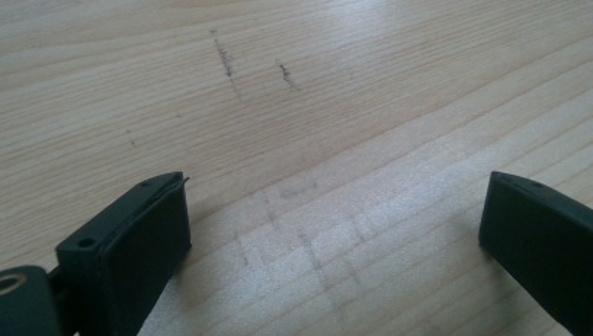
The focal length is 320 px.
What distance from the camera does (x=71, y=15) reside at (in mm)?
147

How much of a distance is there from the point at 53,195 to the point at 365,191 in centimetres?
10.5

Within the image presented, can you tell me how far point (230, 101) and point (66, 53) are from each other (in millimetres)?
79

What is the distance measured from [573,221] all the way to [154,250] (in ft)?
0.28

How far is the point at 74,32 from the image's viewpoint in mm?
142

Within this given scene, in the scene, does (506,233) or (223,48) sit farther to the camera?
(223,48)

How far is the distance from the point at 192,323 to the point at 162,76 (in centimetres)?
9.4

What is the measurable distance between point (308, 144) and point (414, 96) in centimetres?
4.7

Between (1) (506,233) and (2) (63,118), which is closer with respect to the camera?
(1) (506,233)

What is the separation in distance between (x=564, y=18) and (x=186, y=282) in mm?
189

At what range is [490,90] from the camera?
12.2 cm

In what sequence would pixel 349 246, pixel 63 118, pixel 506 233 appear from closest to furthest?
pixel 506 233 < pixel 349 246 < pixel 63 118

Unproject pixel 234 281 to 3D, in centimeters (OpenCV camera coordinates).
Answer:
(-1.8, 3.3, 9.3)

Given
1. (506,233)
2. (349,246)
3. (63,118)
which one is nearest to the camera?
(506,233)

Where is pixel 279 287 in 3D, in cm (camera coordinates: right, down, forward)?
(-0.5, 3.5, 9.2)

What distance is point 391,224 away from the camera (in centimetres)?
9.9

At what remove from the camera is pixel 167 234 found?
75 millimetres

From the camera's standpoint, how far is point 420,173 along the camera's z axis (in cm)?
10.7

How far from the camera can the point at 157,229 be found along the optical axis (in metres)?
0.07

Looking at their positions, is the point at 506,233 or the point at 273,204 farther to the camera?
the point at 273,204

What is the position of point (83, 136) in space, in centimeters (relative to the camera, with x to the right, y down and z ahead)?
(-7.9, -1.2, 11.7)

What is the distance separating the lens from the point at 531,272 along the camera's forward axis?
0.07m

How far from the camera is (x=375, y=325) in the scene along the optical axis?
0.285ft
